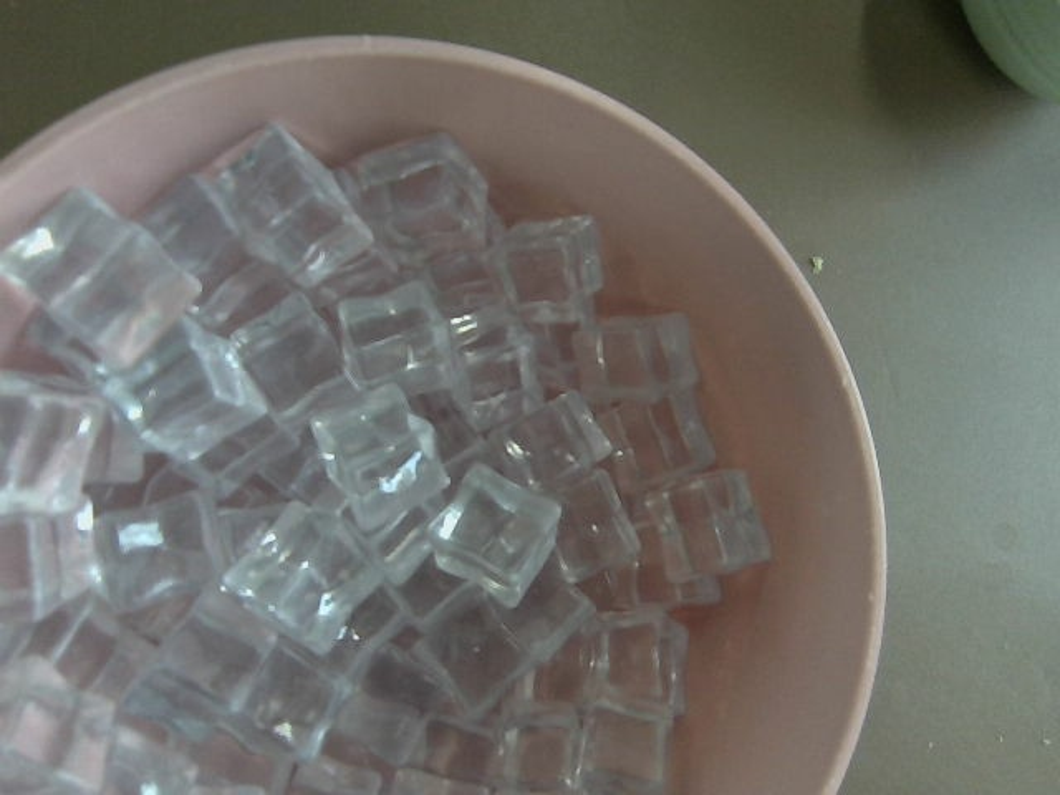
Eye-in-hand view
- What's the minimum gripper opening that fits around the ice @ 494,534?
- Approx. 1 in
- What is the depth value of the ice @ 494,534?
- Approx. 7 in
